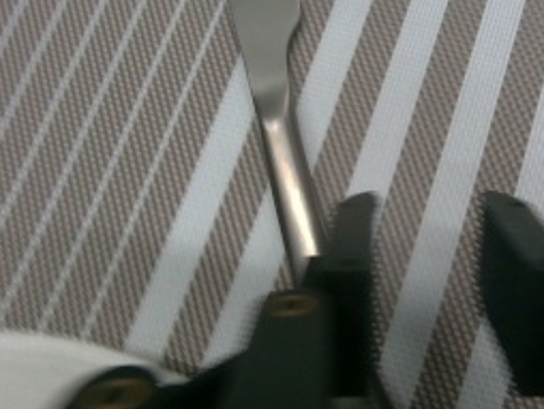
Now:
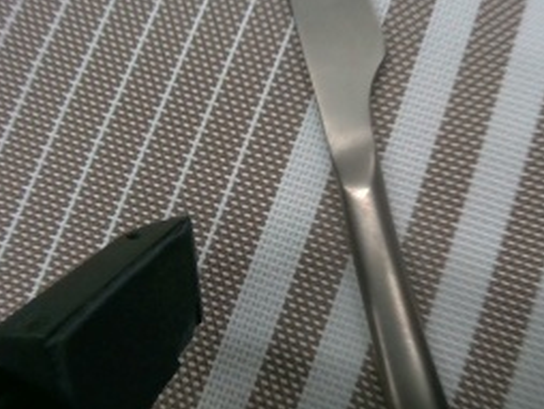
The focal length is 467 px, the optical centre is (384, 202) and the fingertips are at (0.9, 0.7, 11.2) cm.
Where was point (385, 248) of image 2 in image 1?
[295, 167]
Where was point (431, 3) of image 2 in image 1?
out of view
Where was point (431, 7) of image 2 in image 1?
out of view
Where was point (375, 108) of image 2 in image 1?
[292, 62]
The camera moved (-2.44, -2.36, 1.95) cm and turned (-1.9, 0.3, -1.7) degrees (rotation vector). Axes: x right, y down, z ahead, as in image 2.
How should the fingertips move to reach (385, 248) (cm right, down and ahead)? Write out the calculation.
In image 1: (295, 167)
Lens distortion: small
Without the rotation = (295, 167) rotated by (1.9, -0.3, 1.7) degrees = (293, 149)
Disparity in y = 149 − 248 = -99 px
Pixels from centre = 149 − 202 = -53 px
Depth = (focal length × move down − pixels from centre × move ahead) / disparity = (467 × (-2.36) − (-53) × 1.95) / (-99) = (-1102.12 − (-103.35)) / (-99) = -998.77 / (-99) = 10.1 cm
Right of the camera = (x − centre x) × depth / focal length = (385 − 384) × 10.1 / 467 = 0.0 cm
Down from the camera = (y − centre y) × depth / focal length = (248 − 202) × 10.1 / 467 = 1.0 cm
From the fingertips = (right, down, depth) − fingertips = (0.0, 1.0, 10.1) − (0.9, 0.7, 11.2) = (-0.9, 0.3, -1.1) cm
Between the fingers? yes
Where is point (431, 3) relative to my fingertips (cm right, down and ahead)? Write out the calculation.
In image 1: out of view, so can't triangulate
Depth by eye ≈ 12.2 cm
Right of the camera = (x − centre x) × depth / focal length = (431 − 384) × 12.2 / 467 = 1.2 cm
Down from the camera = (y − centre y) × depth / focal length = (3 − 202) × 12.2 / 467 = -5.2 cm
From the fingertips = (right, down, depth) − fingertips = (1.2, -5.2, 12.2) − (0.9, 0.7, 11.2) = (0.3, -5.9, 1.0) cm
Between the fingers? no
